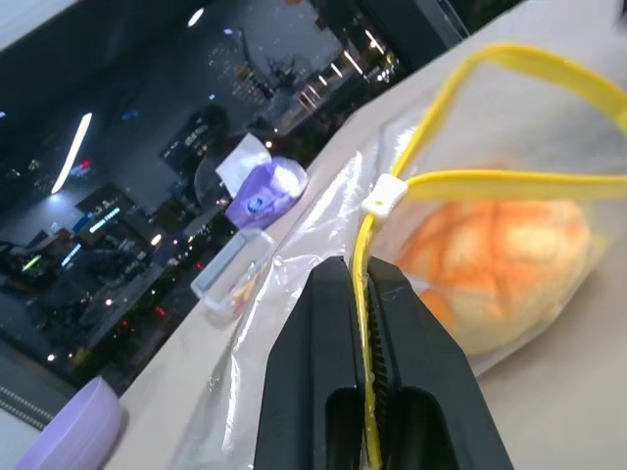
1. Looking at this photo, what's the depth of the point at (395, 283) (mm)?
Roughly 78 millimetres.
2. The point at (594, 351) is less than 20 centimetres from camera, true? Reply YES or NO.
YES
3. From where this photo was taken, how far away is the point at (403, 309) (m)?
Its depth is about 0.072 metres.
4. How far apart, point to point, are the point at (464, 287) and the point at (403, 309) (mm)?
About 73 millimetres.
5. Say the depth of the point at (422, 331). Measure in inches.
2.7 inches, roughly.
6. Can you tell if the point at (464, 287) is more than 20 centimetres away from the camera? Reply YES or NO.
NO
